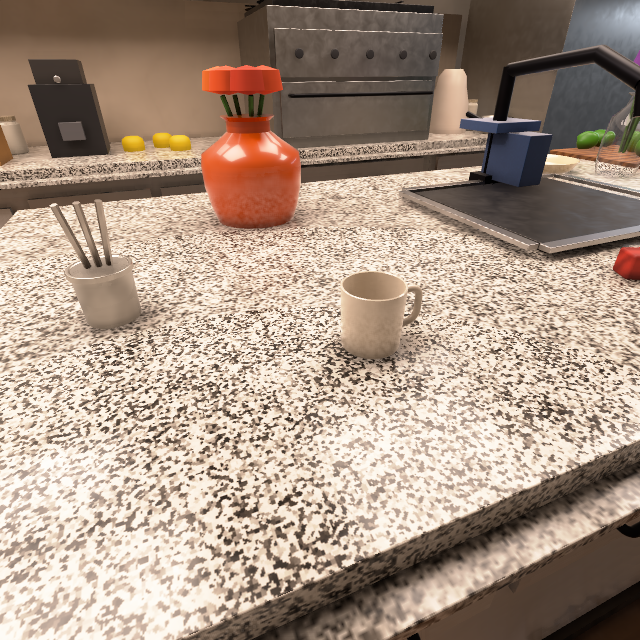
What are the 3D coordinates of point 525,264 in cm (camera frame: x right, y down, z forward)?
(42.5, -11.5, 82.1)

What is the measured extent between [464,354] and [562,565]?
44.8 cm

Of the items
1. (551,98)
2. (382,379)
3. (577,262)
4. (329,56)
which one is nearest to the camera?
(382,379)

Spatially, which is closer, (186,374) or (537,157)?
(186,374)

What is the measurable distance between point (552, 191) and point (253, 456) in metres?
1.307

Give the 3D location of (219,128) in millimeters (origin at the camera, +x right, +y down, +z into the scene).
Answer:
(-682, -1300, 2692)

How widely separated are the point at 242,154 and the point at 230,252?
243 mm

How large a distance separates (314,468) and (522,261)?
0.673 metres

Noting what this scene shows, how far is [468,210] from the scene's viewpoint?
3.592ft

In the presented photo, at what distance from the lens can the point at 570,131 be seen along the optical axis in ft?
8.641

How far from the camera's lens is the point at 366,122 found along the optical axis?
2.274m

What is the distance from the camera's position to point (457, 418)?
45.1cm

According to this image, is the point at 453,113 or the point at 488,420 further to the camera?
the point at 453,113

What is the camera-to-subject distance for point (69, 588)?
303 millimetres

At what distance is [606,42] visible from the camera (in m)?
2.408

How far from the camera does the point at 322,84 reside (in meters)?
2.090

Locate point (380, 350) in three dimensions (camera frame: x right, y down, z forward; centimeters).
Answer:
(8.2, 4.1, 53.5)

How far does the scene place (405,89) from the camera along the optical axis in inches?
89.22

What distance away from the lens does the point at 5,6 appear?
6.740 ft

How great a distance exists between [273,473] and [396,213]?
0.915 m

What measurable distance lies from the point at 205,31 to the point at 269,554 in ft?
9.608

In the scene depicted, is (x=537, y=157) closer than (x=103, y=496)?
No

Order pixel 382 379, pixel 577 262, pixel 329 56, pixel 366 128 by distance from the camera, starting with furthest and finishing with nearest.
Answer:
pixel 366 128
pixel 329 56
pixel 577 262
pixel 382 379
